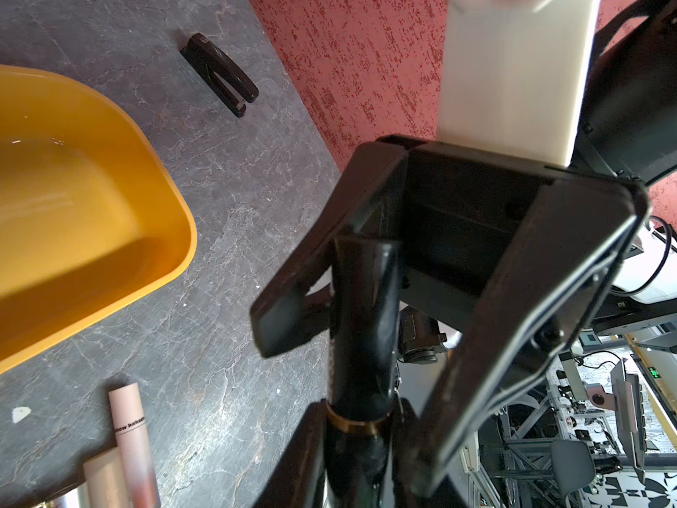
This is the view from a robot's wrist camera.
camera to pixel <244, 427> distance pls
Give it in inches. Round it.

13 inches

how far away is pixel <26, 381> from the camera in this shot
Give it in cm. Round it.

22 centimeters

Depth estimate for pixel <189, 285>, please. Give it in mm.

323 millimeters

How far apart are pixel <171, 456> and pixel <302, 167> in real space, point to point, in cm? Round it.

45 centimeters

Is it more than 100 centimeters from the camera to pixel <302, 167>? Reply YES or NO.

NO

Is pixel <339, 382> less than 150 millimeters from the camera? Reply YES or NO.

YES

